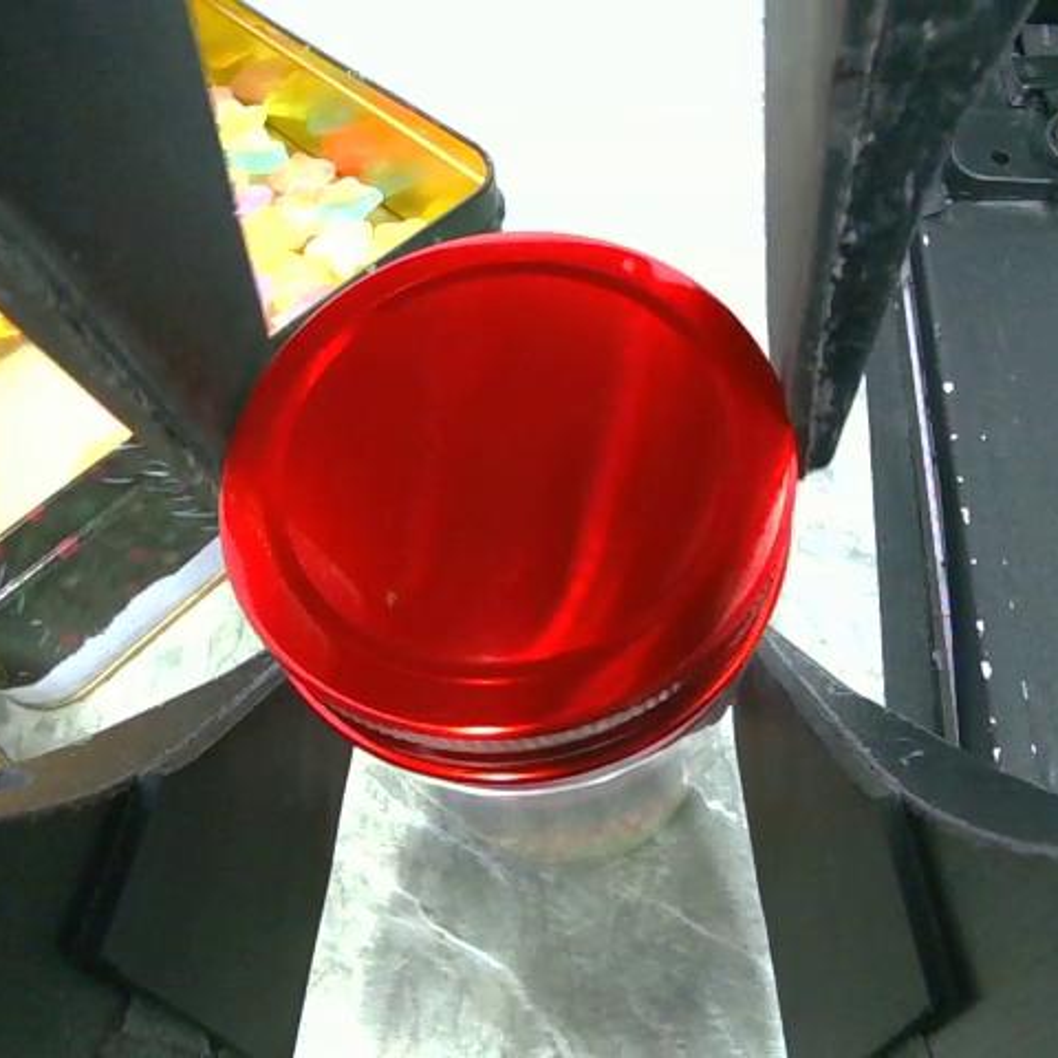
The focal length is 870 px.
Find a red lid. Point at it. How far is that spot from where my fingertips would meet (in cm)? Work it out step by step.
Where the fingertips would meet: at (551, 637), depth ≈ 14.9 cm
Red lid: at (508, 486), depth ≈ 8.7 cm
Forward = object depth - fingertip depth = 8.7 - 14.9 = -6.2 cm
Right of the fingertips ≈ -0.2 cm
Down from the fingertips ≈ -2.3 cm
Straight-line distance = sqrt(forward^2 + right^2 + down^2) = sqrt((-6.2)^2 + (-0.2)^2 + (-2.3)^2) = 6.6 cm
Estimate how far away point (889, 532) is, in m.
0.224
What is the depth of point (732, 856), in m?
0.186
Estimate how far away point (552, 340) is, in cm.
9.5
